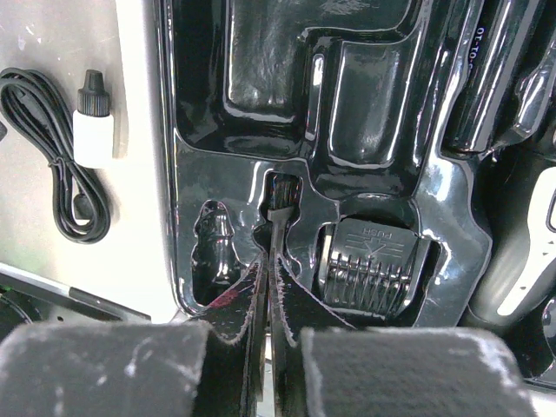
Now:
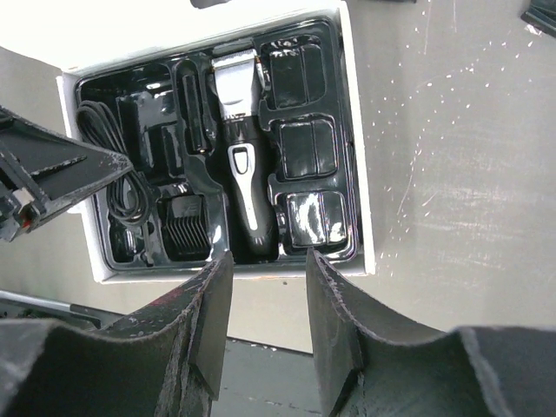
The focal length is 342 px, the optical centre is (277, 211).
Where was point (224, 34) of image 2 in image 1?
out of view
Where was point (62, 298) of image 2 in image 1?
[54, 275]
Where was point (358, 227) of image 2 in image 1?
out of view
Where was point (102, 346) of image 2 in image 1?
on the gripper
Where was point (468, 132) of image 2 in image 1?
out of view
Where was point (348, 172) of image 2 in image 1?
out of view
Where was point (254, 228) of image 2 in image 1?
[506, 313]
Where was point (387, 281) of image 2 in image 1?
out of view
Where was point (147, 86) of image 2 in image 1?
out of view
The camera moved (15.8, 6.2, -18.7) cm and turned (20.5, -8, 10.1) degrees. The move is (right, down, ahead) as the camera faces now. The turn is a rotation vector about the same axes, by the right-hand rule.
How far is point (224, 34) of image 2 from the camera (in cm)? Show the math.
Match in image 1: out of view, so can't triangulate
Depth ≈ 28.1 cm
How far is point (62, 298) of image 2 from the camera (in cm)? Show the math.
Match in image 1: (54, 275)
Lens distortion: small
With the camera's turn undone = (54, 275) rotated by (-20.5, 8, -10.1) degrees = (114, 445)
Parallax in y = 445 - 298 = 147 px
Pixels from centre = 445 - 211 = 234 px
Depth = (focal length × move down - pixels from centre × move ahead) / parallax = (342 × 6.2 - 234 × (-18.7)) / 147 = (2120.4 - (-4375.8)) / 147 = 6496.2 / 147 = 44.2 cm
